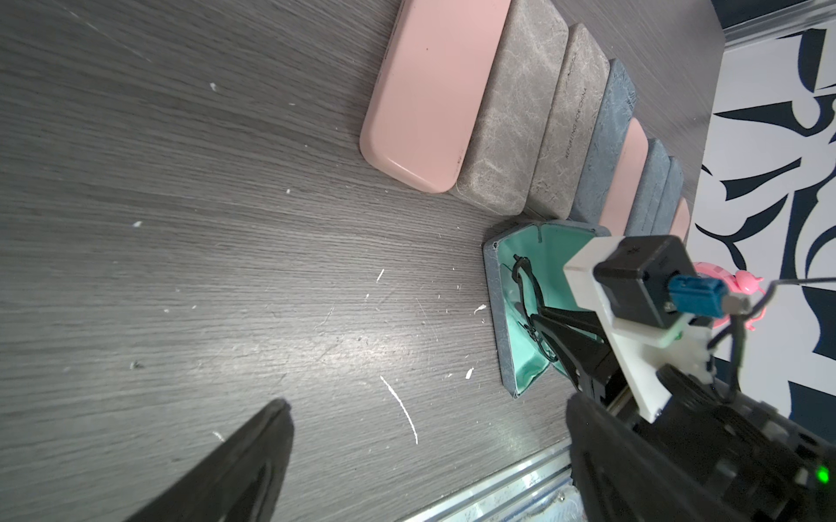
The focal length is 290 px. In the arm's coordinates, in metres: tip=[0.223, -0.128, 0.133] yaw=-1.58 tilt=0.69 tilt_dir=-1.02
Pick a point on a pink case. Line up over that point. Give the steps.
Pink case: at (428, 93)
Spot straight below the gripper: (320, 315)
Error right in the picture ≈ 0.060 m
Error up in the picture ≈ 0.131 m
Picture right, in the arm's axes = (cos(yaw), sin(yaw)) = (cos(-1.58), sin(-1.58)) = (-0.009, -1.000)
Picture up, in the arm's axes = (-sin(yaw), cos(yaw)) = (1.000, -0.009)
Move = error right * picture right + error up * picture up = 0.060 * (-0.009, -1.000) + 0.131 * (1.000, -0.009) = (0.130, -0.061) m
Target = tip + move = (0.223, -0.128) + (0.130, -0.061) = (0.353, -0.189) m
Distance to move = sqrt(0.130^2 + (-0.061)^2) = 0.144 m
Lined up before the move (within 0.02 m)? 0.144 >= 0.02, so no
